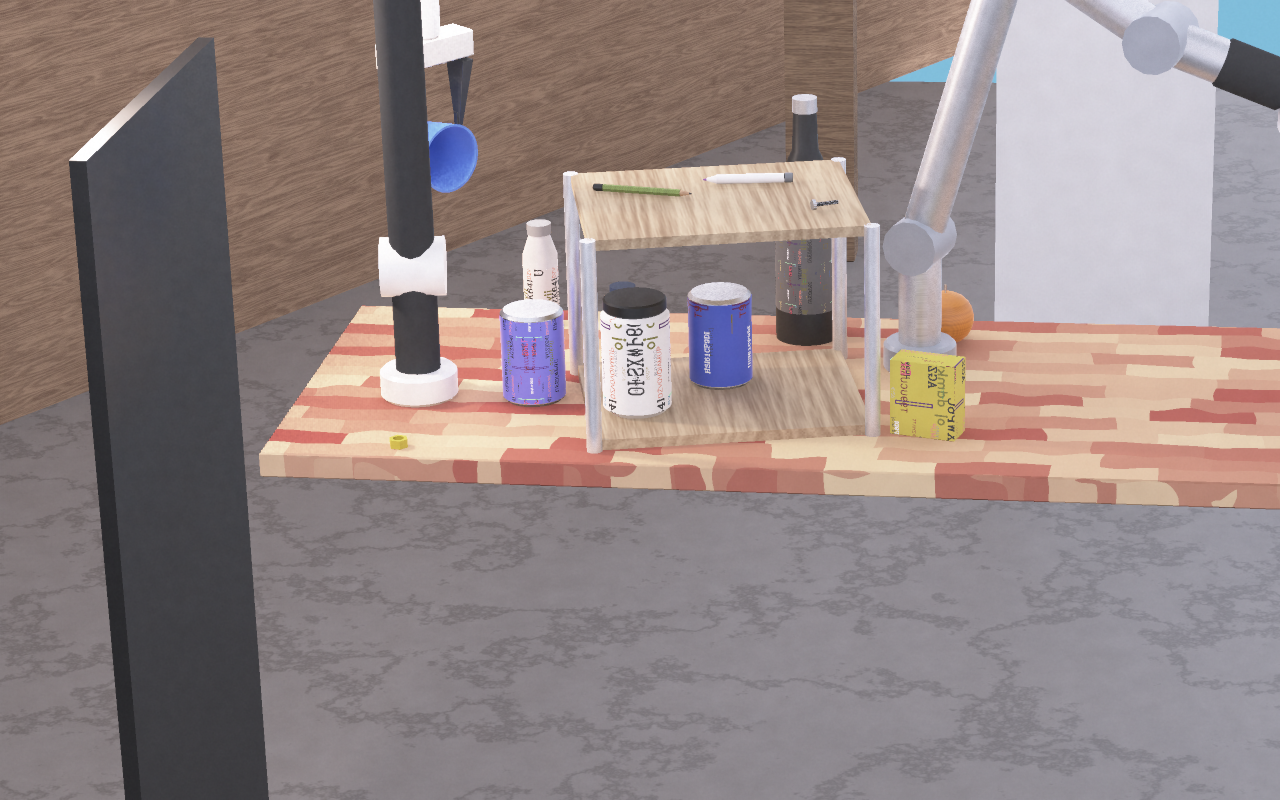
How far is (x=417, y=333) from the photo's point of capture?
4.077 metres

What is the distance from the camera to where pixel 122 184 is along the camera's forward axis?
13.124ft

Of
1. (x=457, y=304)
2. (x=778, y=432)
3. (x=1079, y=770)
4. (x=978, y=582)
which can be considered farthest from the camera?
(x=457, y=304)

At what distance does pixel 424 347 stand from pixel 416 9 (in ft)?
1.346

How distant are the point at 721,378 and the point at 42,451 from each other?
8.700 ft

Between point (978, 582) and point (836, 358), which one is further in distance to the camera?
point (978, 582)

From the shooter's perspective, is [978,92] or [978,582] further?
[978,582]

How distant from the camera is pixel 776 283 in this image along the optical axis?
13.964ft

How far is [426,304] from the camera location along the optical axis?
4069mm

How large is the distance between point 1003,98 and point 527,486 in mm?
1078

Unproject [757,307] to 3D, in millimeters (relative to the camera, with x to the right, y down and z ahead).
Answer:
(237, -187, 7085)

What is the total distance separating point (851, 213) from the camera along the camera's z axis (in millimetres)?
3927

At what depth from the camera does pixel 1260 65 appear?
3.788 meters

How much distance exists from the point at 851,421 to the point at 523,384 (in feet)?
1.275

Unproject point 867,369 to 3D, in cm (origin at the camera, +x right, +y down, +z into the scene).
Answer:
(25.5, -3.4, 393.7)

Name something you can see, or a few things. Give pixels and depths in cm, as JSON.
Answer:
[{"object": "can", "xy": [533, 353], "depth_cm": 405.5}, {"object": "bottle", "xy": [540, 263], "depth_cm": 430.5}]

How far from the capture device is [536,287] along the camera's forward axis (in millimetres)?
4316

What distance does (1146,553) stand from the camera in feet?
19.220
